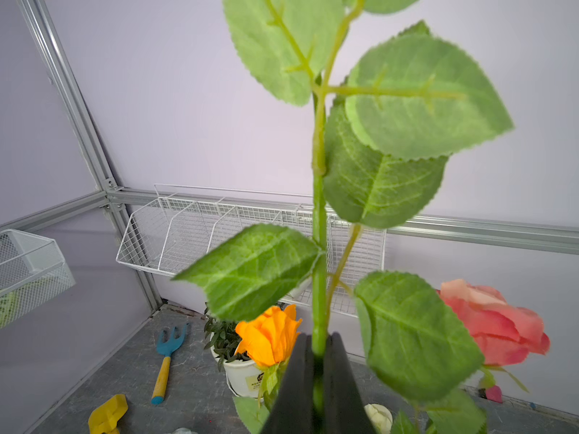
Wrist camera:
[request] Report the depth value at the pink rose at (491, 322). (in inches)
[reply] about 6.1 inches
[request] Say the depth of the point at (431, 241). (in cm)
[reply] about 43.2 centimetres
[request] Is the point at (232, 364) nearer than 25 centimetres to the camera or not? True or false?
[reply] false
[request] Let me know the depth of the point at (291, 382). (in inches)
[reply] about 2.8 inches
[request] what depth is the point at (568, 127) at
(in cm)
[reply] about 28.3 centimetres
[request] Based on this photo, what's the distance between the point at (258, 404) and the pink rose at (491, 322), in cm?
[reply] about 21.5 centimetres
